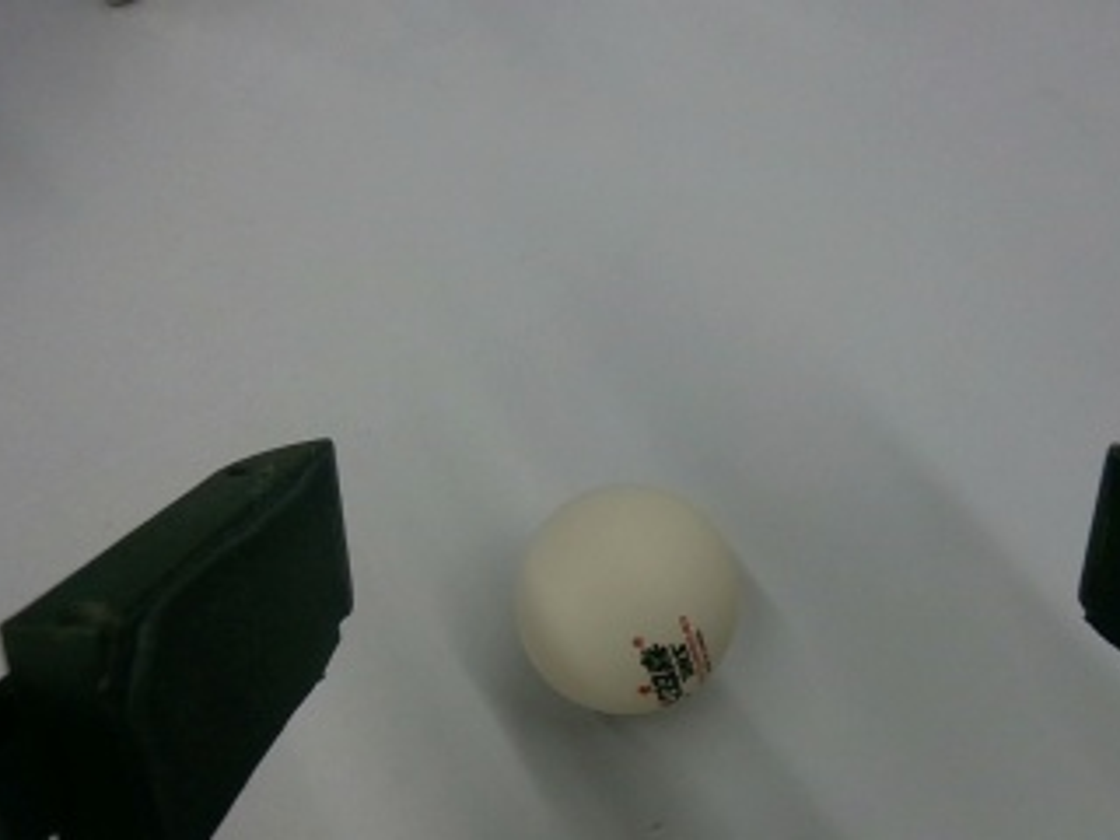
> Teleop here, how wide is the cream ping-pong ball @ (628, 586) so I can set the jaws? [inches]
Looks like 1.4 inches.
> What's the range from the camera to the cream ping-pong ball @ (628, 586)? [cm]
I'd say 11.8 centimetres.
